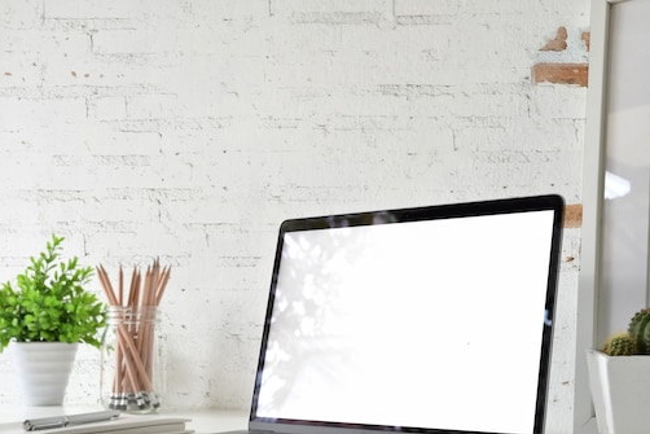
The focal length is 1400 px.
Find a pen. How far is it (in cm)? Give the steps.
Pixel: (69, 420)
Edges: (23, 426), (119, 413)
Size in pixels = √((119 − 23)² + (426 − 413)²) = 97 px
Real size ≈ 7.8 cm
Distance from the camera = focal length × real size ÷ size in pixels = 1400 × 7.8 ÷ 97 = 112.6 cm
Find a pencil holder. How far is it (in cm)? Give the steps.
Pixel: (132, 360)
Edges: (132, 411), (134, 307)
Size in pixels = √((134 − 132)² + (411 − 307)²) = 104 px
Real size ≈ 10.4 cm
Distance from the camera = focal length × real size ÷ size in pixels = 1400 × 10.4 ÷ 104 = 140.0 cm
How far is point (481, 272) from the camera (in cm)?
112.2
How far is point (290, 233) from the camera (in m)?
1.28
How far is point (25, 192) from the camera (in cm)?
152.7
